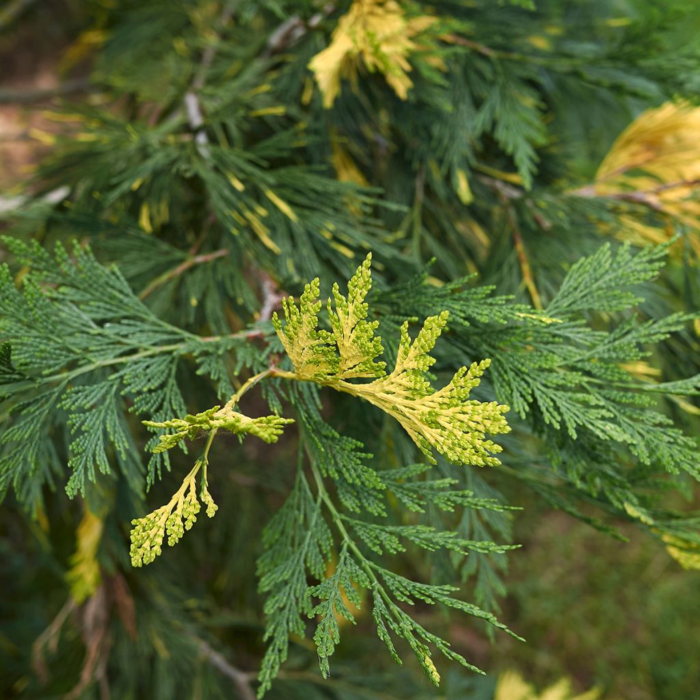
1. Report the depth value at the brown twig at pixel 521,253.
35.3 cm
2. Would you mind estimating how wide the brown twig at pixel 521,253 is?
0.3 cm
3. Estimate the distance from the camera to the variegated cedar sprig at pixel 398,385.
24.8 cm
